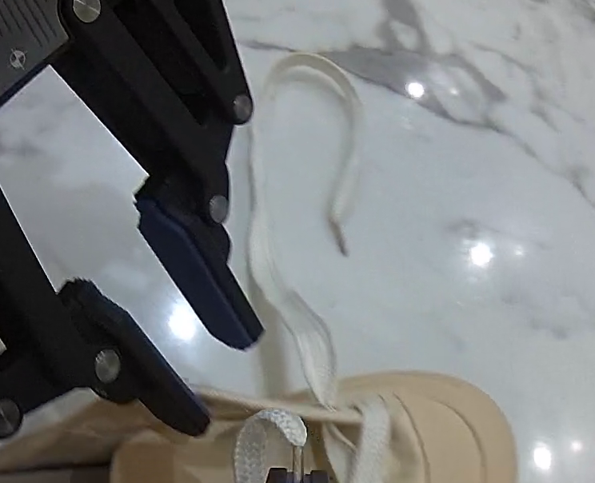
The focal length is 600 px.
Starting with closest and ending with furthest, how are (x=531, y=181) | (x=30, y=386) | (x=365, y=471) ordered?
(x=30, y=386) → (x=365, y=471) → (x=531, y=181)

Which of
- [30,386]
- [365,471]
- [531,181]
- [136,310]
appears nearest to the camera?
[30,386]

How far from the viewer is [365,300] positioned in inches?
12.05

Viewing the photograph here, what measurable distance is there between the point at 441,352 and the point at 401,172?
109 mm

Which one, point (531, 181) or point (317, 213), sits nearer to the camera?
point (317, 213)

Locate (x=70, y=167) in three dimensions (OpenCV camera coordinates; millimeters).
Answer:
(-122, -43, 309)

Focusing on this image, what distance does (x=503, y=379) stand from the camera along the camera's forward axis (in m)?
0.30

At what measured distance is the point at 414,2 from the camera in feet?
1.39

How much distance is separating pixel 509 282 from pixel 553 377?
6.0cm

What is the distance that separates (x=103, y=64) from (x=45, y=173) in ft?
0.69

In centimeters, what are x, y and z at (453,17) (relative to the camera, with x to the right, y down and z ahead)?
(11.7, -17.4, 42.6)

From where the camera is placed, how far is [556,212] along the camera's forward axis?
1.182ft

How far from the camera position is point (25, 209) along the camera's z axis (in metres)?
0.29

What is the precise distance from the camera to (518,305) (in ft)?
1.06

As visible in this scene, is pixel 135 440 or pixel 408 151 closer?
pixel 135 440

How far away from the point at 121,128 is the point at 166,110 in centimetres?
1.2

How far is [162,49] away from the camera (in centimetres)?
13.5

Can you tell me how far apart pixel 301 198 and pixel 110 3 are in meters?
0.21

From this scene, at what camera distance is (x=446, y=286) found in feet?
1.05

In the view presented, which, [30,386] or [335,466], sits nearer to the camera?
[30,386]

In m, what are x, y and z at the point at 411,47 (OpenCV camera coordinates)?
(0.078, -0.138, 0.400)

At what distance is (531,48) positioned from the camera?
1.417ft

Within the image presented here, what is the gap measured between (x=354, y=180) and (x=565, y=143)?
6.64 inches
